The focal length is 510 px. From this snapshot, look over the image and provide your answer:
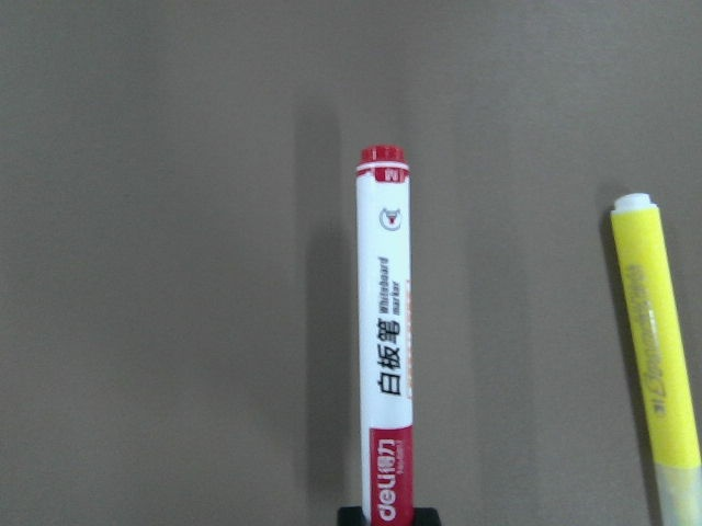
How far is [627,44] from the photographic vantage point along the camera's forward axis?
0.643 ft

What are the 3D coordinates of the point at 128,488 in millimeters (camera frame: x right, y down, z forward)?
(-84, 84, 192)

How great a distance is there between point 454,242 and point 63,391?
0.159m

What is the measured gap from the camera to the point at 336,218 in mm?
195

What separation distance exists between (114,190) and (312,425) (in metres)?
0.118

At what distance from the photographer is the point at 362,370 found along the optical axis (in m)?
0.134

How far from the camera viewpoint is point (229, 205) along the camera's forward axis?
196 mm

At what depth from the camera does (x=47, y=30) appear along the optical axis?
0.643ft

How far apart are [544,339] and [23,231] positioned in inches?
7.95

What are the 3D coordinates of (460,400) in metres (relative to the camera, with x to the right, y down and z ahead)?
(0.041, 0.051, 0.192)

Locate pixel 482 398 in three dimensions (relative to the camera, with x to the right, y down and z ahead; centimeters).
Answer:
(4.9, 5.0, 19.2)

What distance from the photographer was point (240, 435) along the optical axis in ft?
0.637

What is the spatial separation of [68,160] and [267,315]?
0.316 ft

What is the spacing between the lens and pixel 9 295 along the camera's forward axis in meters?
0.192

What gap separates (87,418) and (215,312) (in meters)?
0.062

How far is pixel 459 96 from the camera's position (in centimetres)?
19.6

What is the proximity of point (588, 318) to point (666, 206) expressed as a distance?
2.07 inches

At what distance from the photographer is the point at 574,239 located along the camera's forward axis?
0.194m
